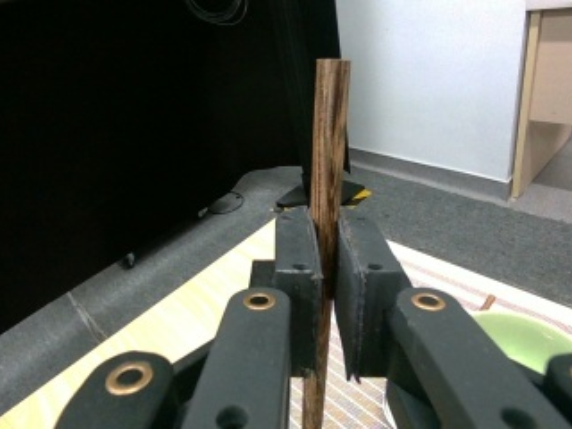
Say how far the spot at pixel (x=504, y=61) is from the spot at pixel (x=492, y=369). Report lengths in cm. Just the number.
Answer: 149
If I'm looking through this camera, how far away is the spot at pixel (x=510, y=190) in cm? Just the number.
Answer: 148
I want to know how far the spot at pixel (x=388, y=235) is from the camera. Report lengths in cm. Just the number.
Answer: 147
Report the depth value at the spot at pixel (x=544, y=104). Report lengths in cm. Just the number.
Answer: 126
How far back from the lens is the spot at pixel (x=75, y=108) in cm? Just the number.
Answer: 121
Distance from camera: which is greater, the spot at pixel (x=492, y=369) or the spot at pixel (x=504, y=61)?
Answer: spot at pixel (x=504, y=61)
What depth would a depth sensor at the camera report for the spot at pixel (x=13, y=322) in cm? Just the number.
Answer: 132
